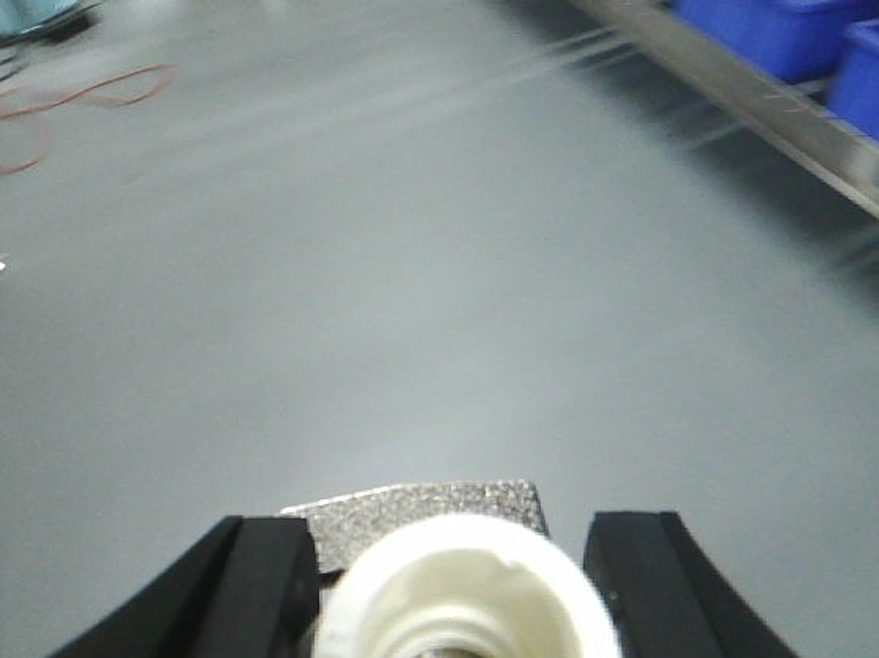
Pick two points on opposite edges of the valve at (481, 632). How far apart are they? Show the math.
Physical size ~ 3.8 cm
Edge pixels: (315, 632), (617, 632)
Size in pixels = 617 - 315 = 302 px
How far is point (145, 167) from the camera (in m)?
2.050
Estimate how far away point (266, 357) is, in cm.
161.8
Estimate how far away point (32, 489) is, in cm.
146.0
